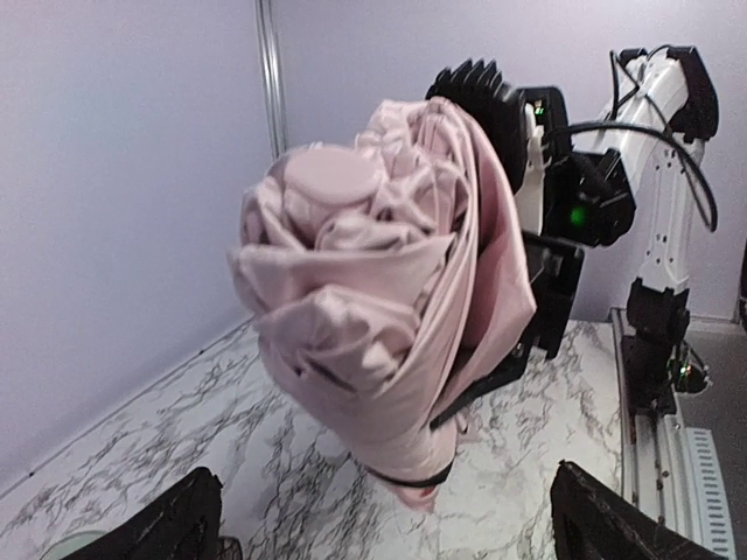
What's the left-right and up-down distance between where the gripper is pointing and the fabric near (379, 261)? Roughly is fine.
Left: 0 centimetres, up: 6 centimetres
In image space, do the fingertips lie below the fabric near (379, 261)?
Yes
